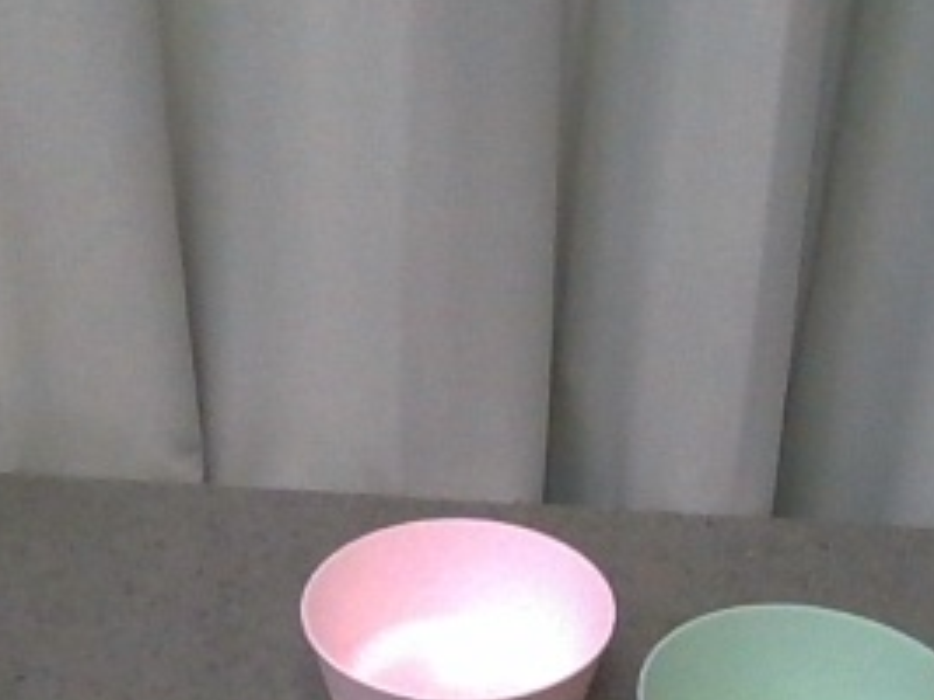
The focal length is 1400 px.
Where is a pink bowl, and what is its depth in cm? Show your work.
Pixel: (460, 635)
Edge pixels: (313, 645), (603, 645)
Size in pixels = 603 - 313 = 290 px
Real size ≈ 11.2 cm
Distance = focal length * real size / size in pixels = 1400 * 11.2 / 290 = 54.1 cm
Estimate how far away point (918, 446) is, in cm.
67.9
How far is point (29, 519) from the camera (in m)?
0.67
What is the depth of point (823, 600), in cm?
61.7
